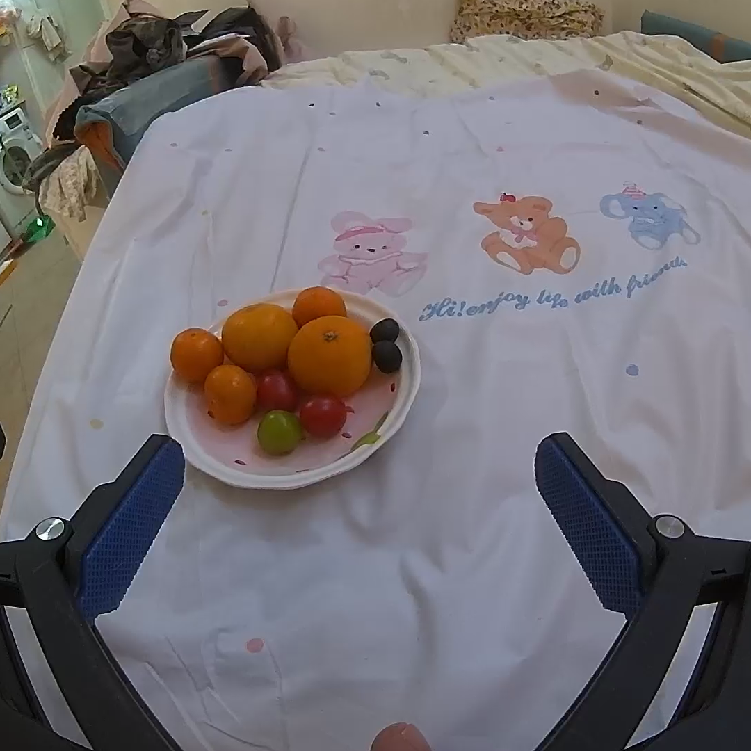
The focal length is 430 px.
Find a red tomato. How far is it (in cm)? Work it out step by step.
Position in the image: (324, 416)
Edges: (298, 416), (346, 416)
Size in pixels = 346 − 298 = 48 px
True size ≈ 3.3 cm
Distance = focal length × true size ÷ size in pixels = 430 × 3.3 ÷ 48 = 29.6 cm
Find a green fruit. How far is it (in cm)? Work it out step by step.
Position in the image: (277, 432)
Edges: (280, 410), (280, 455)
Size in pixels = 455 − 410 = 45 px
True size ≈ 3.1 cm
Distance = focal length × true size ÷ size in pixels = 430 × 3.1 ÷ 45 = 29.6 cm
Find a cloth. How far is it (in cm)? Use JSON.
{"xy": [494, 5], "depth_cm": 122.2}
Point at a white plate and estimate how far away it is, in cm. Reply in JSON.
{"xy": [227, 454], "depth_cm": 28.4}
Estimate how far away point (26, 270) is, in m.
1.76
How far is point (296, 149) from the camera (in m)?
0.63
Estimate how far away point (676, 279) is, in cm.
31.3
